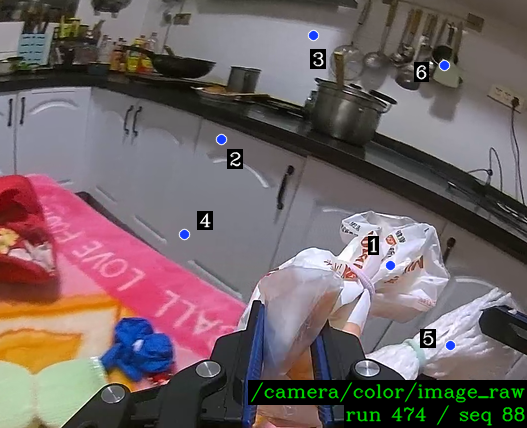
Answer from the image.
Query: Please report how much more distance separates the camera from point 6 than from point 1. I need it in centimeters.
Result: 76.7
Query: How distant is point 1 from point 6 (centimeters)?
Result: 113.8
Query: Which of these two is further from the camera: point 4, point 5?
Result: point 4
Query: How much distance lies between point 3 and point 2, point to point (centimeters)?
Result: 74.9
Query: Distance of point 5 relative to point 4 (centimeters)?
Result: 107.8
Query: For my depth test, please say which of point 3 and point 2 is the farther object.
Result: point 3
